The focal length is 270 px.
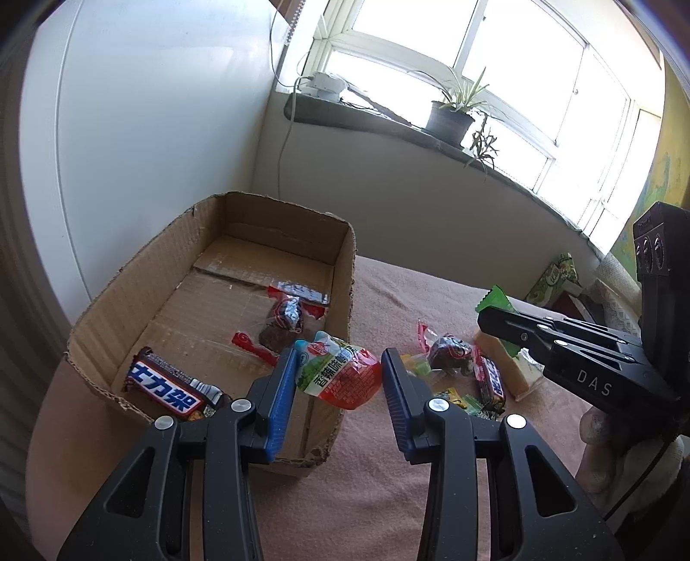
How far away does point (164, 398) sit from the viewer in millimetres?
129

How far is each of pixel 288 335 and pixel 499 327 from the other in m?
0.149

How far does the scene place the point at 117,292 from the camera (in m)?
0.142

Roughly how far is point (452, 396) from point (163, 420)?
0.230 m

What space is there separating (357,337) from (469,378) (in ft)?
0.438

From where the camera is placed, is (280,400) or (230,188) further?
(230,188)

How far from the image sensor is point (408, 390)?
87 millimetres

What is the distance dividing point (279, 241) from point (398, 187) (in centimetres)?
50.7

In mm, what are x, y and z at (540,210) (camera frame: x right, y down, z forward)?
(721, -276, 725)

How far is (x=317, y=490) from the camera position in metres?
0.136

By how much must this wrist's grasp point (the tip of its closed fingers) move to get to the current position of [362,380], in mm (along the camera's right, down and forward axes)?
(10, 5, -23)

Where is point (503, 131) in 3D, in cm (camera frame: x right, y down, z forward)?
(100.0, -94.9, 118.5)

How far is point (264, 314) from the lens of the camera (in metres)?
0.239

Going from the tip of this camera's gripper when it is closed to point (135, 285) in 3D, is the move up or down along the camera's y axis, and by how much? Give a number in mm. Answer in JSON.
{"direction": "up", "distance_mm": 36}

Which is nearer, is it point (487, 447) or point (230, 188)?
point (487, 447)

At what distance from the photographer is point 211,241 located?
288 mm

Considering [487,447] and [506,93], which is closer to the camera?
[487,447]

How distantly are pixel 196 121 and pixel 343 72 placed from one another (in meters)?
1.179

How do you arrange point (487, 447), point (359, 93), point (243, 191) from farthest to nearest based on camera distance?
point (359, 93) > point (243, 191) > point (487, 447)

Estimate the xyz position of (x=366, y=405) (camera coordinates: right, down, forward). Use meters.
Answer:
(0.022, 0.097, 0.203)

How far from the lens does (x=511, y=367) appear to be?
252mm

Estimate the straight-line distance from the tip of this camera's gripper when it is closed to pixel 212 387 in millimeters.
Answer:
95

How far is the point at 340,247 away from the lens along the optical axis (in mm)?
313

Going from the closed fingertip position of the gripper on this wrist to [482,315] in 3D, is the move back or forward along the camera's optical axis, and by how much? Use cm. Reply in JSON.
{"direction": "forward", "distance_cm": 3.0}

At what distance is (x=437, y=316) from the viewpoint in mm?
323

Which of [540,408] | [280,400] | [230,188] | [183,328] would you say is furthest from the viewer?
[230,188]

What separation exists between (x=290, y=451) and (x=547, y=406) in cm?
32.1
